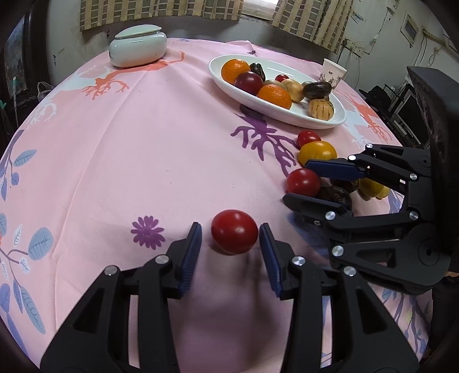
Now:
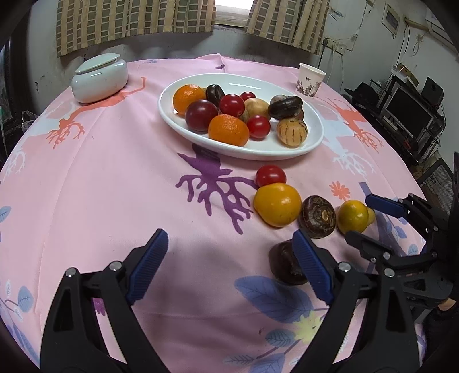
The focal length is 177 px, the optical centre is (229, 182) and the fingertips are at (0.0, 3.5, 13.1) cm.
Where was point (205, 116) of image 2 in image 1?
[254, 85]
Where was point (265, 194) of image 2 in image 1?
[308, 147]
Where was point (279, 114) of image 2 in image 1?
[312, 94]
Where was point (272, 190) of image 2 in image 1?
[315, 145]
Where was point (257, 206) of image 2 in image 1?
[300, 158]
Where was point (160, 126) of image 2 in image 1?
[208, 89]
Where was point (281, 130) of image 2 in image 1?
[313, 106]
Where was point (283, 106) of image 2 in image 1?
[316, 88]
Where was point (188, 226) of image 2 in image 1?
[246, 165]
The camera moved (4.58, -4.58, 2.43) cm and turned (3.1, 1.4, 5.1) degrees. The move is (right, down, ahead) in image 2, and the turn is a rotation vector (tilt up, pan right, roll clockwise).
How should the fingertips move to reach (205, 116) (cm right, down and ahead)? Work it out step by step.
Same point in image 1: (254, 85)
Lens distortion: too large to triangulate
Depth ≈ 19.5 cm
Right of the camera ≈ -2.8 cm
Down from the camera ≈ -7.7 cm
Offset = (right, down, depth) - fingertips = (-2.8, -7.7, 19.5) - (0.0, 3.5, 13.1) = (-2.8, -11.2, 6.4) cm
Is that point where the fingertips would close? no
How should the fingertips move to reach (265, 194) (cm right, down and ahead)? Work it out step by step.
Same point in image 1: (308, 147)
Lens distortion: too large to triangulate
Depth ≈ 14.8 cm
Right of the camera = (x - centre x) × depth / focal length = (265 - 229) × 14.8 / 177 = 3.0 cm
Down from the camera = (y - centre y) × depth / focal length = (194 - 182) × 14.8 / 177 = 1.0 cm
Offset = (right, down, depth) - fingertips = (3.0, 1.0, 14.8) - (0.0, 3.5, 13.1) = (3.0, -2.5, 1.7) cm
Is that point where the fingertips would close? no
